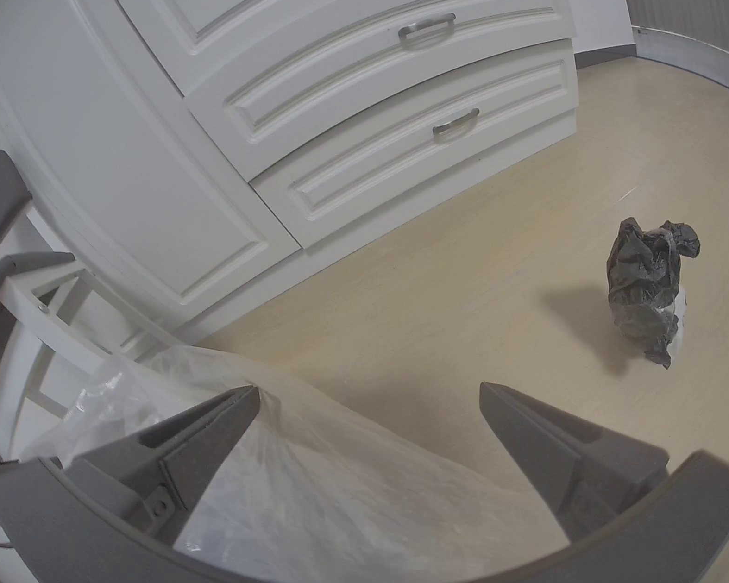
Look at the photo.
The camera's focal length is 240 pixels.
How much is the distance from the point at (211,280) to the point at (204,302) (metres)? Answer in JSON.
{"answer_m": 0.07}
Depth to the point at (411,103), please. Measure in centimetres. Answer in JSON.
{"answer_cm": 34}
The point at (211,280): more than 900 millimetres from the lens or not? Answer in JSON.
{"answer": false}
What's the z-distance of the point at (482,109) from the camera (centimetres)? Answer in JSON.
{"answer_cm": 36}
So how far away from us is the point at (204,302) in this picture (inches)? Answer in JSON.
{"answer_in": 21}
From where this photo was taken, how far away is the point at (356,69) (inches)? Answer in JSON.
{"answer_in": 11}
